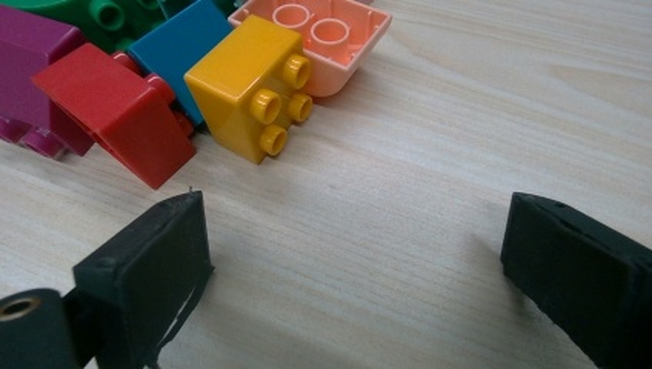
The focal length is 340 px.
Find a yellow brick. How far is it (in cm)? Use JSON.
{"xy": [248, 86], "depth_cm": 8.9}
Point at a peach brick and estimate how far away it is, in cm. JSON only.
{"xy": [323, 37], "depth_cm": 11.6}
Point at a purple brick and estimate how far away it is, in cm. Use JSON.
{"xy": [31, 63], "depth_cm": 9.8}
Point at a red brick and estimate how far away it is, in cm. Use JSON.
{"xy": [116, 108], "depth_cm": 8.6}
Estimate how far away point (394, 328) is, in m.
0.09
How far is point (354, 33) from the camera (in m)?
0.12
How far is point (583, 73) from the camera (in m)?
0.14
